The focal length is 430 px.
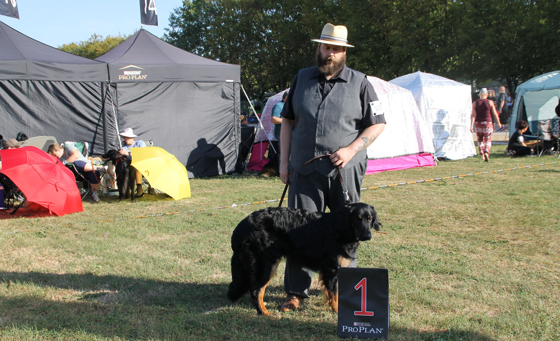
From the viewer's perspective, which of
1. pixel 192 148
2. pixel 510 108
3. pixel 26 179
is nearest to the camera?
pixel 26 179

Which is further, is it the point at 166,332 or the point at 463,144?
the point at 463,144

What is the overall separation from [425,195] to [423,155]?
4412 millimetres

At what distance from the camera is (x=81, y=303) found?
3510 mm

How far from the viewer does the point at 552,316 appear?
10.0ft

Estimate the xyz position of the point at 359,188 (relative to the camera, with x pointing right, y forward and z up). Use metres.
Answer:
(0.63, 3.44, -0.14)

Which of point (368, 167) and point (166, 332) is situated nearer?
point (166, 332)

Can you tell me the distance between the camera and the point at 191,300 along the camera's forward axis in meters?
3.55

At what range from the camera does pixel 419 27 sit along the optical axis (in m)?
25.4

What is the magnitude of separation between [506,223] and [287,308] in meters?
3.65

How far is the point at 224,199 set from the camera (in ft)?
24.6

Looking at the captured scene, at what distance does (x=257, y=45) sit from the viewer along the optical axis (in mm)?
35523

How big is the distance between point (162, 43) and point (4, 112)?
12.9 feet

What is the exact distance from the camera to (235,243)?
327 centimetres

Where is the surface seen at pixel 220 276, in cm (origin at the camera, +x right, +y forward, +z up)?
(-55, 403, -98)

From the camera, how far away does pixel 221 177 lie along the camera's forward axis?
408 inches

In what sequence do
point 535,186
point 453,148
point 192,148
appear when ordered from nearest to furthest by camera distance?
point 535,186, point 192,148, point 453,148

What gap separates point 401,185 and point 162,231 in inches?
190

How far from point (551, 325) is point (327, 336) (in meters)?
1.52

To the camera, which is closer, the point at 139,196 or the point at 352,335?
the point at 352,335

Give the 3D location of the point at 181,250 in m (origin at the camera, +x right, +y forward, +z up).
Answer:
(-1.08, 4.78, -0.88)

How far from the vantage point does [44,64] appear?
859 cm

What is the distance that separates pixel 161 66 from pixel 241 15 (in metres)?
27.9
